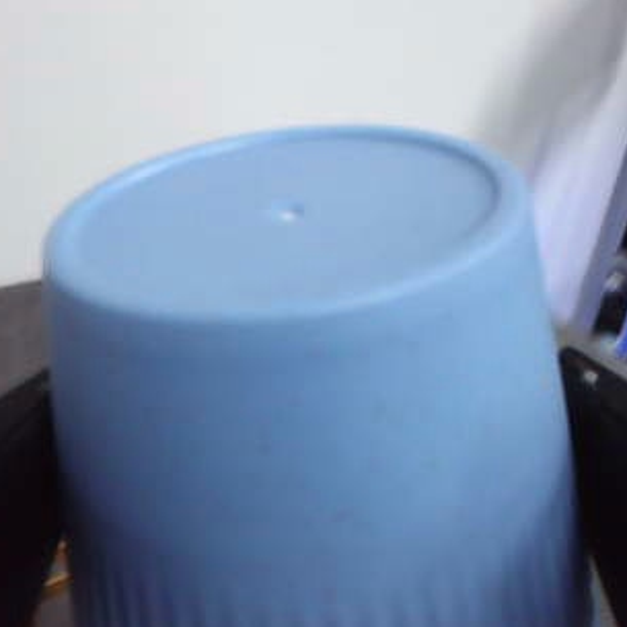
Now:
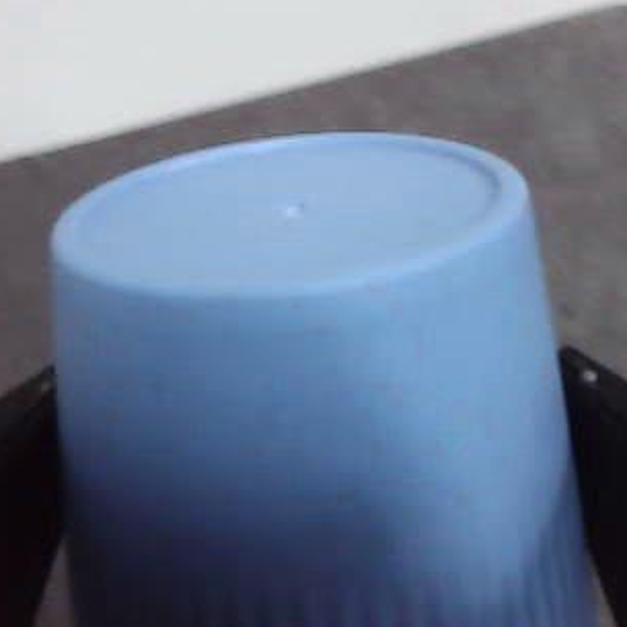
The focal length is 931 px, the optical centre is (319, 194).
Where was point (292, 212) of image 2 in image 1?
moved
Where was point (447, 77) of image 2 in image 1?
hidden
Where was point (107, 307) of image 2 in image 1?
moved
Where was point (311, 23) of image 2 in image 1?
hidden
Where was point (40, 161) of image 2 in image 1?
out of view
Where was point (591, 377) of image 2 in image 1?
on the gripper
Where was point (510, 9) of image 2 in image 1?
hidden
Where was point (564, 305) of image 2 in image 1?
hidden
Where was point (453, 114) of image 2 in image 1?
hidden
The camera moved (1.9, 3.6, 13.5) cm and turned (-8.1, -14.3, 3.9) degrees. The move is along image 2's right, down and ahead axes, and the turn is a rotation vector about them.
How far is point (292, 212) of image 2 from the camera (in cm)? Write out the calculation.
Same point in image 1: it moved, so can't triangulate
Depth by eye ≈ 10.5 cm
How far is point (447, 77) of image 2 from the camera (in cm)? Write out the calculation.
Same point in image 1: hidden, so can't triangulate
Depth by eye ≈ 71.5 cm
